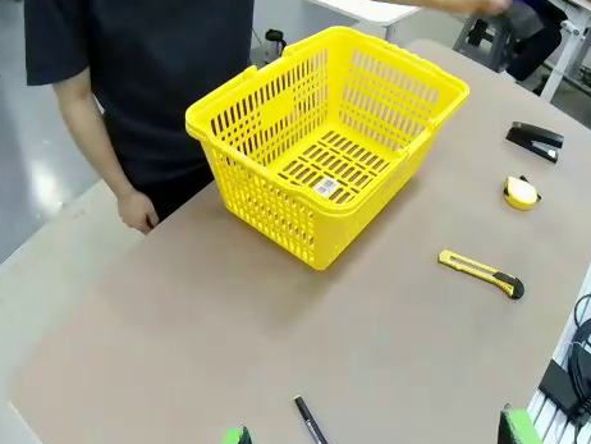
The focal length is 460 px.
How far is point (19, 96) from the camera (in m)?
2.060
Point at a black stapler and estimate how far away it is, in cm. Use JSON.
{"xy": [537, 140], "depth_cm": 85.6}
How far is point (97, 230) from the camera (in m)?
1.679
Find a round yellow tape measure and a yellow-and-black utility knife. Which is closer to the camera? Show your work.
Round yellow tape measure: at (521, 195), depth ≈ 78.4 cm
Yellow-and-black utility knife: at (507, 283), depth ≈ 69.0 cm
Depths: 69.0 < 78.4
Answer: yellow-and-black utility knife
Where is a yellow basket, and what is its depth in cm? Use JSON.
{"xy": [314, 137], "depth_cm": 79.2}
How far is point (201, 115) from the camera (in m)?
0.540
